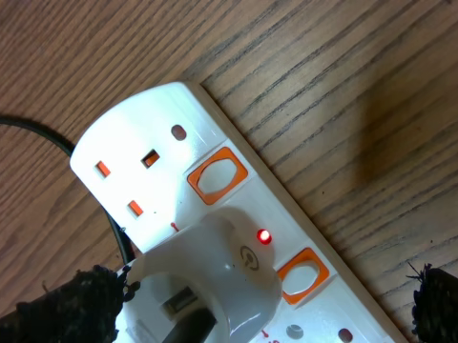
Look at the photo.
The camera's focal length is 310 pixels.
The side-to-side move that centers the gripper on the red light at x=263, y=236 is 4 mm left.
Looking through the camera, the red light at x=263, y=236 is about 127 mm away.
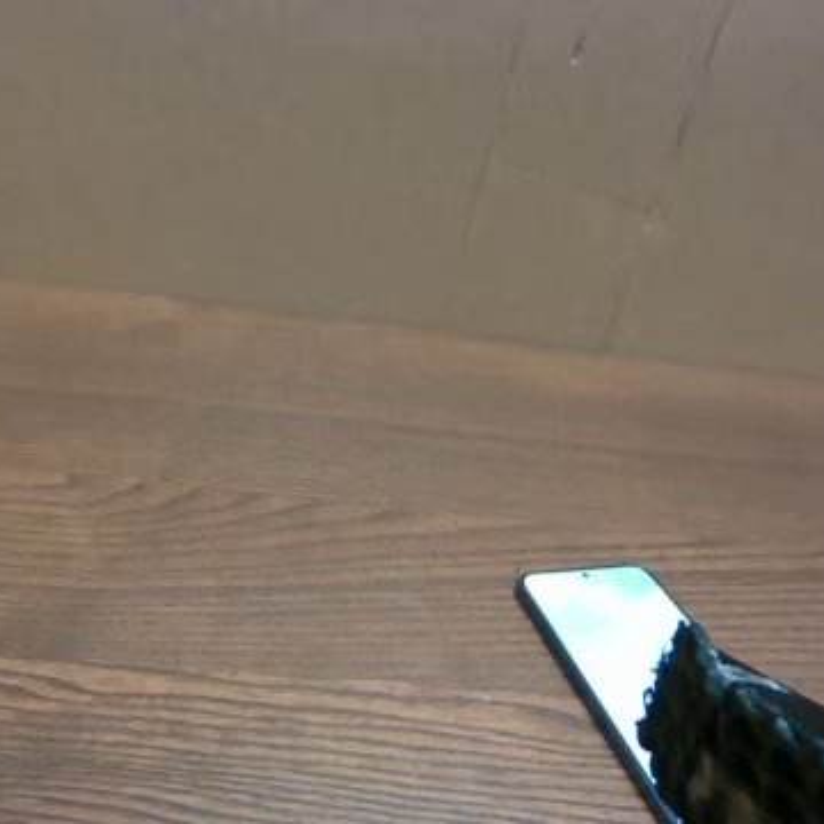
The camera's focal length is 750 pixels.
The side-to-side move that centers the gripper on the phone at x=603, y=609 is 136 mm right.
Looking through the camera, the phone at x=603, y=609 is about 347 mm away.
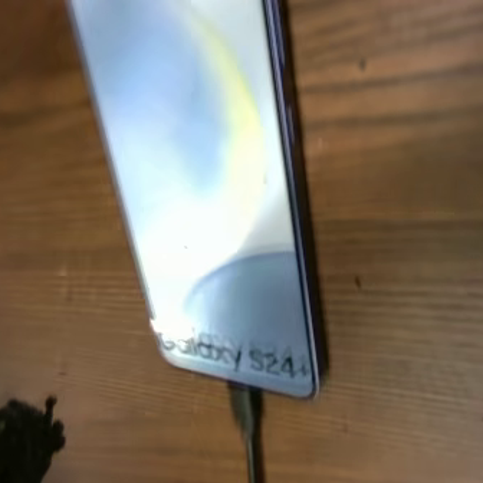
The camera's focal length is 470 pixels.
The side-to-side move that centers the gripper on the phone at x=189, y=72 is 29 mm left.
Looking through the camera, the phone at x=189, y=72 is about 147 mm away.
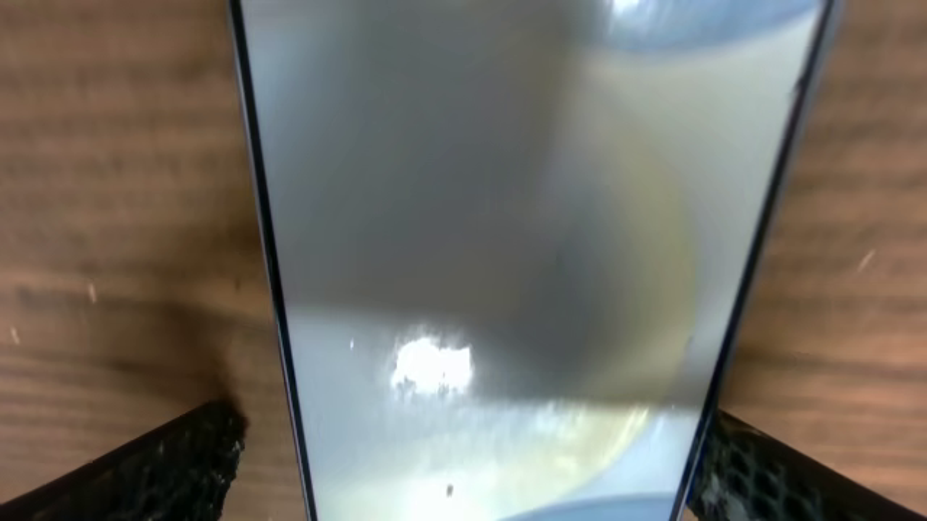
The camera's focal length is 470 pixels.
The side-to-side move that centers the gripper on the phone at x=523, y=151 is 10 mm right.
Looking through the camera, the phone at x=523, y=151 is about 69 mm away.
